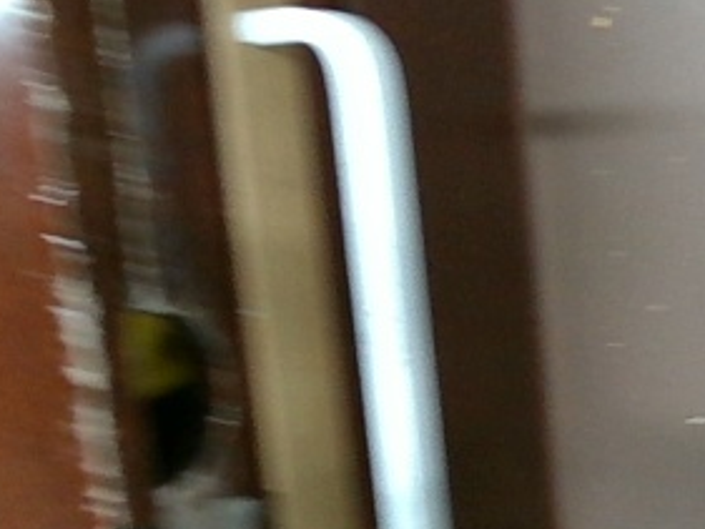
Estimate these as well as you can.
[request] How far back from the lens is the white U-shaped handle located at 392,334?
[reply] ~214 mm
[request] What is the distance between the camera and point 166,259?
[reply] ~206 mm
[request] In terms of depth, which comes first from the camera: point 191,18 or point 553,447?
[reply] point 191,18
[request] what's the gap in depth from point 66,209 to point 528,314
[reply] ~173 mm
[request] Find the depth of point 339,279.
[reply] ~246 mm
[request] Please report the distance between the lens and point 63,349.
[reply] ~198 mm
